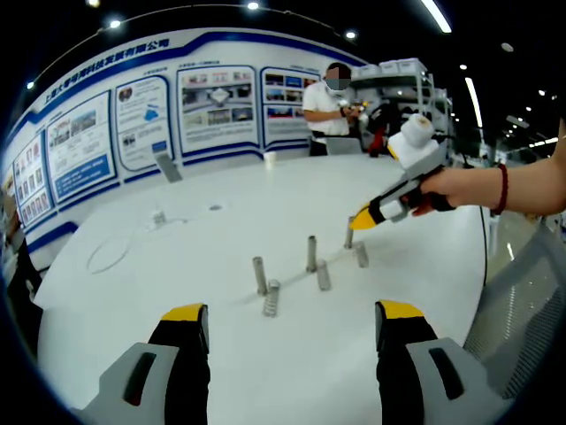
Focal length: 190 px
Query: Depth check: is the spot at (x=268, y=226) in front of the spot at (x=336, y=125) from the camera's point of view? Return a boolean.
Result: True
Query: Please compute the straight-line distance between the spot at (x=171, y=266) and the spot at (x=268, y=226). Answer in a sentence.
Result: A straight line from the spot at (x=171, y=266) to the spot at (x=268, y=226) would be 8.6 in long.
Query: hey which is further back, the spot at (x=251, y=162) or the spot at (x=447, y=203)
Answer in a sentence.
Result: Measured from the camera, the farther of the spot at (x=251, y=162) and the spot at (x=447, y=203) is the spot at (x=251, y=162).
Query: The spot at (x=420, y=220) is how far from the camera? Answer in a sentence.
Result: The camera's distance to the spot at (x=420, y=220) comes out to 15.4 in.
Query: i need the depth for the spot at (x=171, y=266)
Answer in a sentence.
Result: The spot at (x=171, y=266) is at a depth of 11.1 in.
Query: How far does the camera sit from the spot at (x=135, y=260)? Answer in a sentence.
Result: The spot at (x=135, y=260) sits 11.3 in from the camera.
